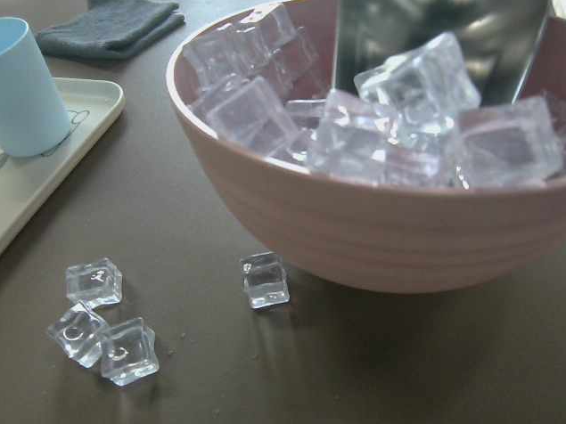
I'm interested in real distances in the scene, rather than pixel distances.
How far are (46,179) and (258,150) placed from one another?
0.686ft

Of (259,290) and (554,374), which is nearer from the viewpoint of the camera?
(554,374)

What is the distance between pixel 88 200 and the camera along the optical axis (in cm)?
29.0

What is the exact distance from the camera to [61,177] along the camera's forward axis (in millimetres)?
300

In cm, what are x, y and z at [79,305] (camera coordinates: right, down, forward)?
(-10.9, 5.0, 22.2)

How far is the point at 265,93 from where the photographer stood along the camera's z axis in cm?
17.4

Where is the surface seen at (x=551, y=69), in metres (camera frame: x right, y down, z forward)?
(0.127, -0.068, 0.196)

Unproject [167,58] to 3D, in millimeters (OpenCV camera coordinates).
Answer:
(-114, -151, 408)

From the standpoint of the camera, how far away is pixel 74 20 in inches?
18.89

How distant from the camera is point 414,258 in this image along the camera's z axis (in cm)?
13.1

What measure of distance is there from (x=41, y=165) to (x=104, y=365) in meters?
0.185

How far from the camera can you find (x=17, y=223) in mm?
269

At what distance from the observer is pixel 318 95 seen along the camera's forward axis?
0.829 ft

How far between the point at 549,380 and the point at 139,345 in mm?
192

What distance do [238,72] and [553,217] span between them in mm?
159

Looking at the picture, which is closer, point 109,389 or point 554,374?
point 554,374

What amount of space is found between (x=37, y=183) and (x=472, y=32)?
29.3cm

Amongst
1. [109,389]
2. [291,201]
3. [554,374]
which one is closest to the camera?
[291,201]

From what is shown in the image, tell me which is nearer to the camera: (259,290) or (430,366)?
(430,366)

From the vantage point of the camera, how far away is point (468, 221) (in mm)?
113

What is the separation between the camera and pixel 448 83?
0.469ft

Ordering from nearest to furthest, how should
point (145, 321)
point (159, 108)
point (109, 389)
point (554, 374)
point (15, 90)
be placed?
1. point (554, 374)
2. point (109, 389)
3. point (145, 321)
4. point (15, 90)
5. point (159, 108)

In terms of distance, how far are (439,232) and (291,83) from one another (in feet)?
0.503
